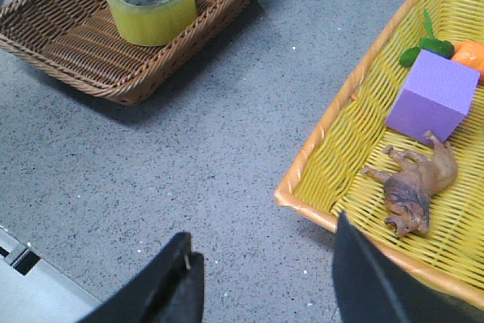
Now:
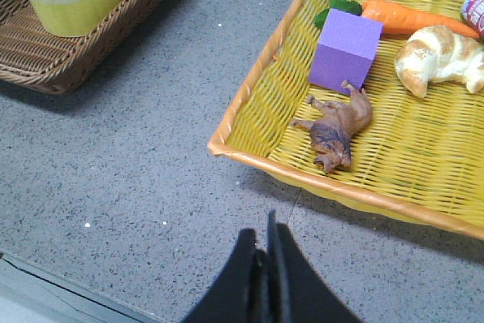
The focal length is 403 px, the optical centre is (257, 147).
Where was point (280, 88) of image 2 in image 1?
[355, 131]
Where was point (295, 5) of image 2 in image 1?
[381, 40]
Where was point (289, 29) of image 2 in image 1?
[372, 65]
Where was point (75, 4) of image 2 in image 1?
[152, 15]
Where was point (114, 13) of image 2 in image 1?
[190, 29]
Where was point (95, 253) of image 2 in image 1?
hidden
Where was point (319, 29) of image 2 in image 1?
[404, 68]
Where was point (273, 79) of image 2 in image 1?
[349, 121]
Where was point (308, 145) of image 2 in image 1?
[380, 198]
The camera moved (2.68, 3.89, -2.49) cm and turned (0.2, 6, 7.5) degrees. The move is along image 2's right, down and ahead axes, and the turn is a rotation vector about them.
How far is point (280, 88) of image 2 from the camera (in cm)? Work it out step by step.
In image 1: (355, 131)
Lens distortion: small
Corrected for the turn = (355, 131) rotated by (-0.2, -6, -7.5) degrees = (309, 123)
Shift in y = 123 - 88 = 35 px
Pixels from centre = 123 - 147 = -24 px
Depth = (focal length * move down - pixels from centre * move ahead) / shift = (403 * 3.89 - (-24) * (-2.49)) / 35 = (1567.67 - 59.76) / 35 = 1507.91 / 35 = 43.1 cm
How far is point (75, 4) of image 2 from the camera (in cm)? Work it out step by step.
In image 1: (152, 15)
Lens distortion: small
Corrected for the turn = (152, 15) rotated by (-0.2, -6, -7.5) degrees = (89, 30)
Shift in y = 30 - 4 = 26 px
Pixels from centre = 30 - 147 = -117 px
Depth = (focal length * move down - pixels from centre * move ahead) / shift = (403 * 3.89 - (-117) * (-2.49)) / 26 = (1567.67 - 291.33) / 26 = 1276.34 / 26 = 49.1 cm
